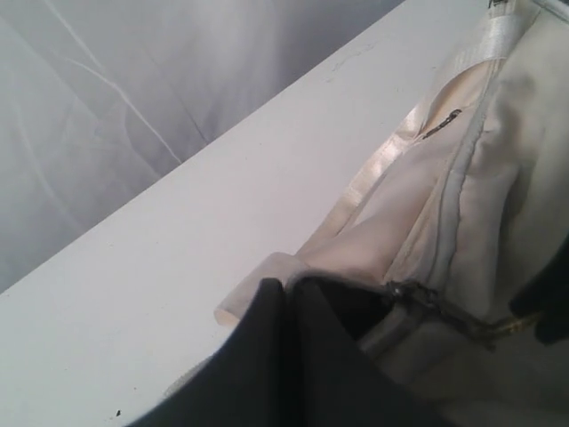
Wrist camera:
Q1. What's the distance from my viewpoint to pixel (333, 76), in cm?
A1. Approx. 59.4cm

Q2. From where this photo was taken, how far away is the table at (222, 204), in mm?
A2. Approx. 500mm

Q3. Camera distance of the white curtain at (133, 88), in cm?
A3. Approx. 57.6cm

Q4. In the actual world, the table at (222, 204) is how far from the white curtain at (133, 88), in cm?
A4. Approx. 21.0cm

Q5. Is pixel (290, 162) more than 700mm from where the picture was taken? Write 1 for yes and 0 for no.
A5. 0

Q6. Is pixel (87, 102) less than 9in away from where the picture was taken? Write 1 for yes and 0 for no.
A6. 0

